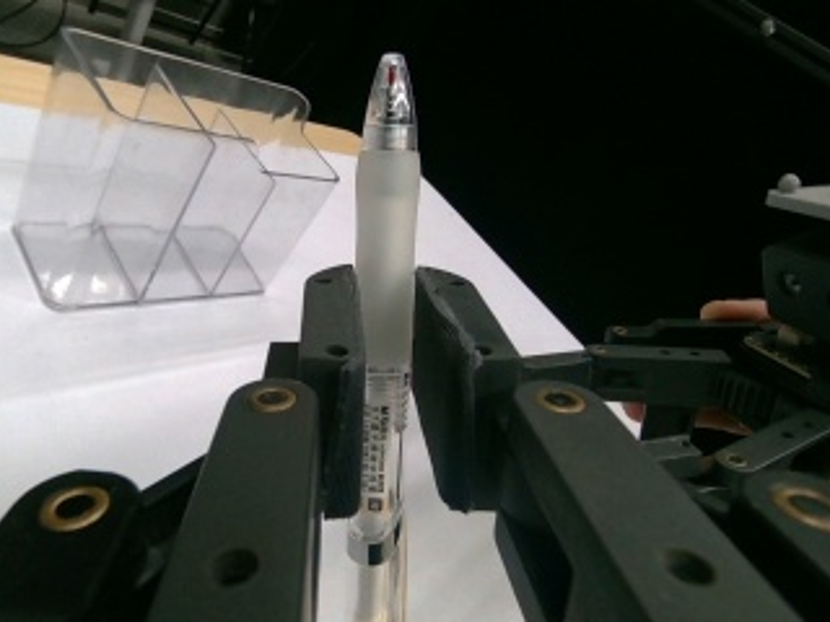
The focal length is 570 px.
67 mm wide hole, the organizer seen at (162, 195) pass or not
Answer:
no
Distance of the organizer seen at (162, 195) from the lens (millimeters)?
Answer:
232
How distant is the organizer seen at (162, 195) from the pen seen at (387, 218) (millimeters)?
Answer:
162
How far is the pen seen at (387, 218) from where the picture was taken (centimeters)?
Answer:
9.8
